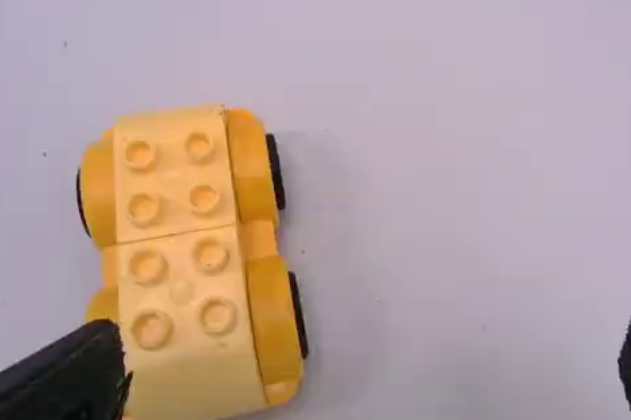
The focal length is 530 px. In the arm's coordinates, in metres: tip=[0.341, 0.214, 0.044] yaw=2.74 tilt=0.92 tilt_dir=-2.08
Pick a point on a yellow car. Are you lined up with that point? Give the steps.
Yellow car: pixel (181, 289)
Spot straight below the gripper: (343, 377)
Error right in the image ≈ -0.045 m
Error up in the image ≈ 0.019 m
Image right, in the arm's axes = (cos(yaw), sin(yaw)) = (cos(2.74), sin(2.74)) = (-0.920, 0.391)
Image up, in the arm's axes = (-sin(yaw), cos(yaw)) = (-0.391, -0.920)
Move = error right × image right + error up × image up = -0.045 × (-0.920, 0.391) + 0.019 × (-0.391, -0.920) = (0.034, -0.035) m
Goal = tip + move = (0.341, 0.214) + (0.034, -0.035) = (0.375, 0.179) m
Distance to move = √(0.034² + (-0.035)²) = 0.049 m
Lined up (within 0.02 m)? 0.049 ≥ 0.02, so no
